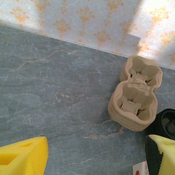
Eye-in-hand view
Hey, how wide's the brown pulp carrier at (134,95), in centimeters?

10.4 cm

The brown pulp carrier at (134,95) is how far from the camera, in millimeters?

406 mm

